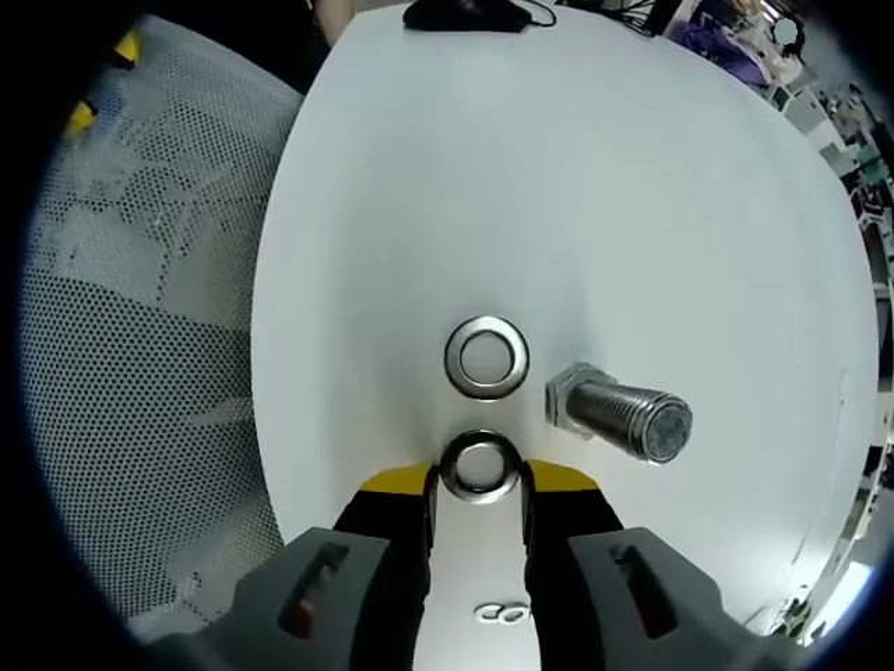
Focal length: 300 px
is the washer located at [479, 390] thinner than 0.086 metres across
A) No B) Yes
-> B
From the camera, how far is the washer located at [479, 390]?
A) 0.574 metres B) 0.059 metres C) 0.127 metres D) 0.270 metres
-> C
